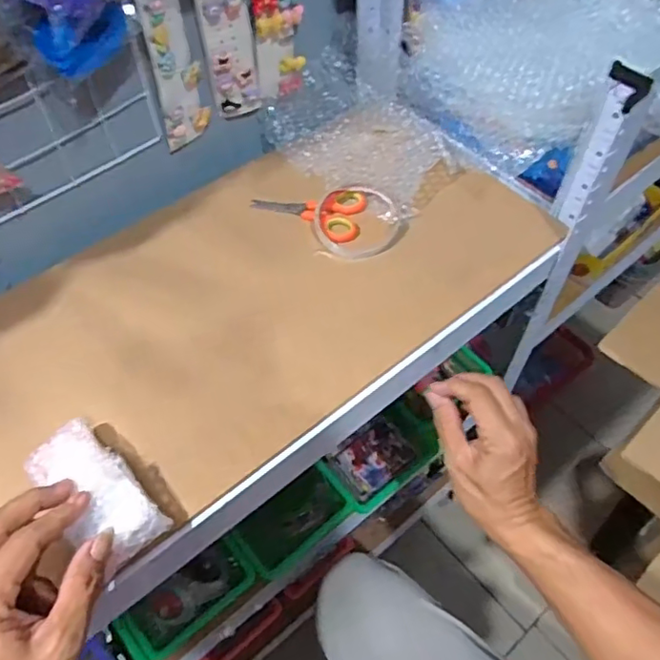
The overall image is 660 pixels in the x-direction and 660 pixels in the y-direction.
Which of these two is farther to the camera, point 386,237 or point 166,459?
point 386,237

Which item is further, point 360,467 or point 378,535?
point 378,535

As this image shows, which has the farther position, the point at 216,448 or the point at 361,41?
the point at 361,41

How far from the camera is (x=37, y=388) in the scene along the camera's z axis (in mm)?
487

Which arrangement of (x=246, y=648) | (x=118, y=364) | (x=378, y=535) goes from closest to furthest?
(x=118, y=364), (x=246, y=648), (x=378, y=535)

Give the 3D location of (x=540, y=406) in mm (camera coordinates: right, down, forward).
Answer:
(457, 167, 1263)

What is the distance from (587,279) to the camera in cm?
78.4

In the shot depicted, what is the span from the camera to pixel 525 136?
1.668 ft

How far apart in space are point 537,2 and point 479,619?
3.182 feet

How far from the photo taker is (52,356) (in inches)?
19.76

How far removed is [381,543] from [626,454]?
48.3cm

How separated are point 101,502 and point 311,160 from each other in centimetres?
40.6

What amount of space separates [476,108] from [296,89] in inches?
7.82

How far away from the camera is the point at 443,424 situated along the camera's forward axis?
1.637 feet

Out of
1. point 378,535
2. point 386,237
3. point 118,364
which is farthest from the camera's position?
point 378,535

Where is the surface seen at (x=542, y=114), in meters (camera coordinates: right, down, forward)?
(0.184, -0.186, 0.502)

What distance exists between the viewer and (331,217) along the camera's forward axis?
57.4 centimetres

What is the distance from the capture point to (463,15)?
0.591 metres

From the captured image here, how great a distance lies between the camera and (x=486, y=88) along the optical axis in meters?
0.533

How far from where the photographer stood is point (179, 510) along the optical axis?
16.49 inches

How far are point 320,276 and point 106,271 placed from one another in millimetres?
203

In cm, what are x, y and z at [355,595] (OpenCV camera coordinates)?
(2.5, 26.7, 58.4)

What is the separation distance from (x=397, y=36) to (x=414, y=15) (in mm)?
31
